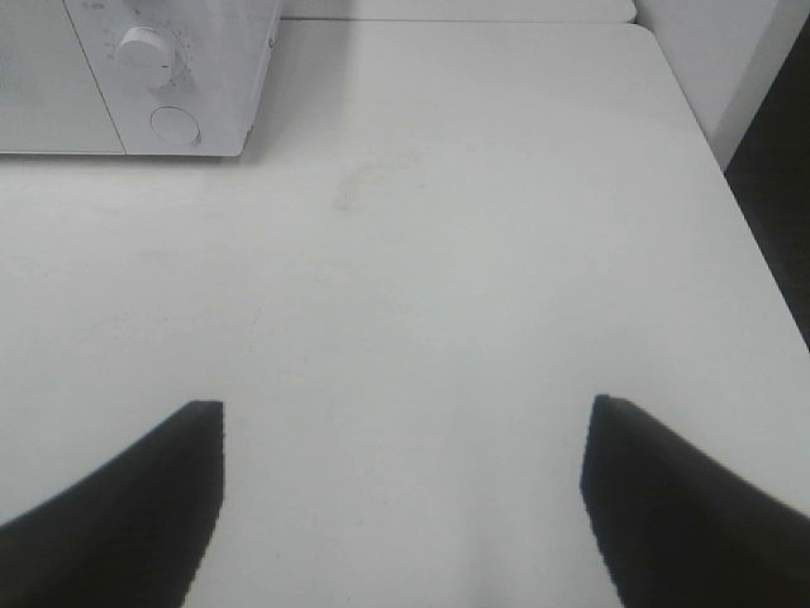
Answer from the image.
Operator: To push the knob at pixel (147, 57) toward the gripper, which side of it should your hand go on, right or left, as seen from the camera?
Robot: left
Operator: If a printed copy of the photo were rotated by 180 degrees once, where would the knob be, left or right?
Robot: right
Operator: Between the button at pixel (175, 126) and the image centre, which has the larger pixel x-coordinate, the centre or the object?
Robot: the centre
